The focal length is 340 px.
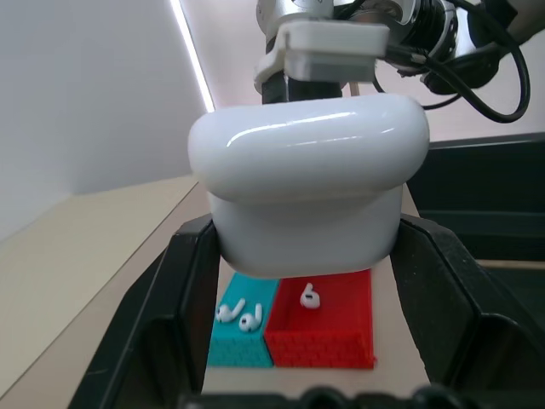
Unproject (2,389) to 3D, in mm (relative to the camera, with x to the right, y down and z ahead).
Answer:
(-239, 163, 293)

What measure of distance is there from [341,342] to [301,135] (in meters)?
0.19

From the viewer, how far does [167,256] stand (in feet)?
0.24

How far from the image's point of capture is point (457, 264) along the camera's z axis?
0.221 feet

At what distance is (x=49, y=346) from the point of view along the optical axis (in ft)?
1.09

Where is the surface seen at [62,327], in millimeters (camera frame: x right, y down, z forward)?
(-224, 130, 352)

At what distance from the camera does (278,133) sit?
69 millimetres

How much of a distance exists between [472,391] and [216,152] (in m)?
0.07

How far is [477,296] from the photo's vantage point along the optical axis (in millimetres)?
61

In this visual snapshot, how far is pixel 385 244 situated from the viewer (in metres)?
0.09

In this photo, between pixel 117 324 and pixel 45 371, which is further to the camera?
pixel 45 371

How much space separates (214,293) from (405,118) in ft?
0.20

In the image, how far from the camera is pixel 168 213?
0.57m

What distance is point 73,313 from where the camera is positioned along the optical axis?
370mm

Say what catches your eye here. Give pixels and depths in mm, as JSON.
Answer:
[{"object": "case", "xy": [307, 183], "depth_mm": 71}]

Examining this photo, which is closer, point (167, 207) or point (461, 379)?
point (461, 379)

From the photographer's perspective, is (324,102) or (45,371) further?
(45,371)
